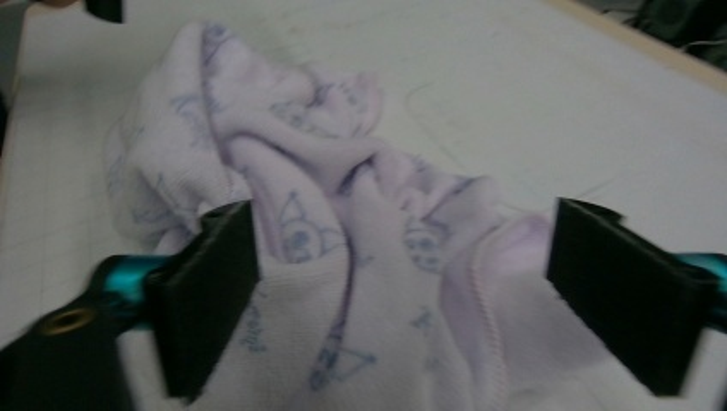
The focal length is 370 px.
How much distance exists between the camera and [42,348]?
4.9cm

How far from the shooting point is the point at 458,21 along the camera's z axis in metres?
0.37

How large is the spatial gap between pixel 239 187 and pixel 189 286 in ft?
0.21

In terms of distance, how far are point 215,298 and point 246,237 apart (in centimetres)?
1.9

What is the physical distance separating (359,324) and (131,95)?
0.980ft

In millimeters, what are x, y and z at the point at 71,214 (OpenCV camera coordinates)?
(-175, 6, 221)

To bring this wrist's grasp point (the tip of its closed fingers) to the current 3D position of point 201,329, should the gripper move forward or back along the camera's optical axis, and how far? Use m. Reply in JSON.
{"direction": "back", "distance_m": 0.048}

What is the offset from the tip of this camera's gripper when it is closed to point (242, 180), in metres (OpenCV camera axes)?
(-0.050, -0.015, 0.015)

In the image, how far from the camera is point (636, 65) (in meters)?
0.32

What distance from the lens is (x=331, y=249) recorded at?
107 mm

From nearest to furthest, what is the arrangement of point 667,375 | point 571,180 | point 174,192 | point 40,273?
point 667,375 → point 174,192 → point 40,273 → point 571,180

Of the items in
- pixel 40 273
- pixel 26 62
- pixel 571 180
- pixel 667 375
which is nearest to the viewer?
pixel 667 375

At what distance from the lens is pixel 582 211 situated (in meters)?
0.09

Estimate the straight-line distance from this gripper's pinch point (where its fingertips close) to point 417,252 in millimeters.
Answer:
15

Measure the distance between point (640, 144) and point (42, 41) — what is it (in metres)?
0.53

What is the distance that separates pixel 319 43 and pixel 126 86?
17.0cm

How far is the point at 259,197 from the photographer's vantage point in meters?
0.12

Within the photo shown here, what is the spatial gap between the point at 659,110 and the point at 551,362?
25.4 centimetres

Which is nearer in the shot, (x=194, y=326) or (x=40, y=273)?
(x=194, y=326)

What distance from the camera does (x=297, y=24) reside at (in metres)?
0.37

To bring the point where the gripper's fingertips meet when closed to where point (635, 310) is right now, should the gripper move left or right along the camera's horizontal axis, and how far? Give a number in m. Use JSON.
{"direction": "right", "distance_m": 0.042}

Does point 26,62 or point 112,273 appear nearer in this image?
point 112,273

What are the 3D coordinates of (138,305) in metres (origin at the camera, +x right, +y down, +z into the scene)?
(-0.037, 0.016, 0.060)

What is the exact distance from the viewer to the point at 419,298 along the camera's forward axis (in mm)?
110

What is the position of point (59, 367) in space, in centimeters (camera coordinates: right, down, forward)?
(-3.7, 2.0, 4.5)

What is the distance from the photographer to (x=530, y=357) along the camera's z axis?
124 millimetres
